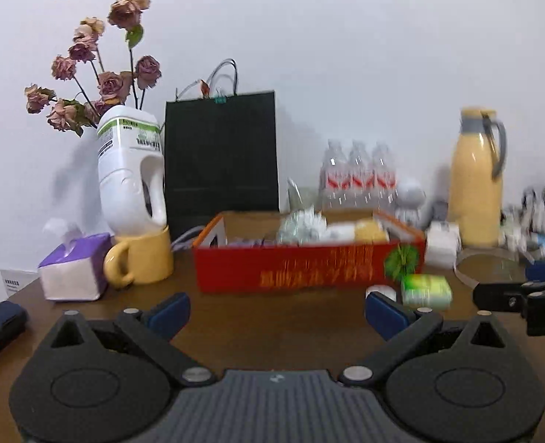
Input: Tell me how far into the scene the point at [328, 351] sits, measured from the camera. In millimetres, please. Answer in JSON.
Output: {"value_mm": 243}
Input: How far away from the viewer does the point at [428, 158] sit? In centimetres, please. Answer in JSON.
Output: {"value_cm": 67.0}
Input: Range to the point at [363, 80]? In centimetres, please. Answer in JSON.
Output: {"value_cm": 62.5}
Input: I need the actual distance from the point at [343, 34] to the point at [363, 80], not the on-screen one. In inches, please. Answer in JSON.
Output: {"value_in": 5.7}
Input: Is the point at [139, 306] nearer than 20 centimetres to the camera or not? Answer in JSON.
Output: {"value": false}
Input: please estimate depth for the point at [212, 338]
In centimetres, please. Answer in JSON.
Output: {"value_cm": 26.9}
